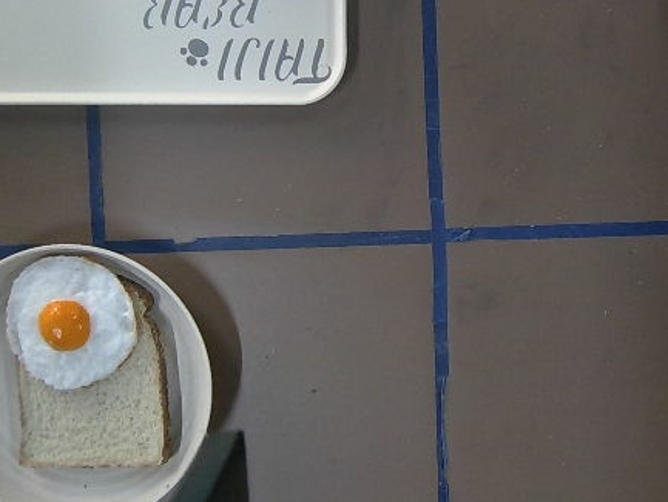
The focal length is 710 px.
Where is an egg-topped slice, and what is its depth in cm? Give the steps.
Position in the image: (70, 308)
Opposite edges: (71, 257), (71, 388)
Size in the image = 388 - 257 = 131 px
Real size ≈ 9.1 cm
Distance = focal length * real size / size in the image = 710 * 9.1 / 131 = 49.3 cm
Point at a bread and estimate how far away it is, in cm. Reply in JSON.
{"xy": [111, 422], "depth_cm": 50.6}
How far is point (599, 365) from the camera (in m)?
0.52
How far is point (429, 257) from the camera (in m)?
0.52
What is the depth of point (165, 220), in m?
0.52
